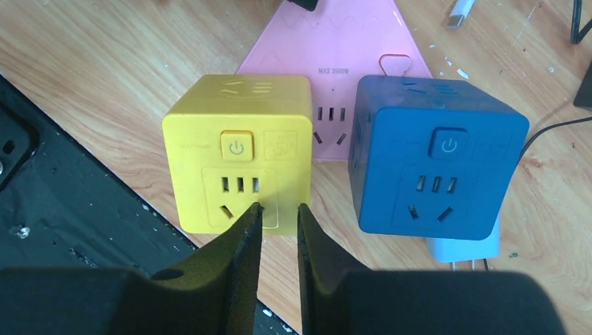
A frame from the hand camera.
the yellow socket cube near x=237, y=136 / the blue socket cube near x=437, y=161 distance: 0.079 m
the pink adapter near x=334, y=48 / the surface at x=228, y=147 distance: 0.083 m
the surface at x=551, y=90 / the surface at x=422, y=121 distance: 0.147 m
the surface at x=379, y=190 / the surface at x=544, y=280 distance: 0.190 m
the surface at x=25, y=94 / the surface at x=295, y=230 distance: 0.217 m
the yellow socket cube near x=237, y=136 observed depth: 0.131 m
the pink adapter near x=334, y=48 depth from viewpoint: 0.177 m
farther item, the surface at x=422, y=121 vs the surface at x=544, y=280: the surface at x=544, y=280
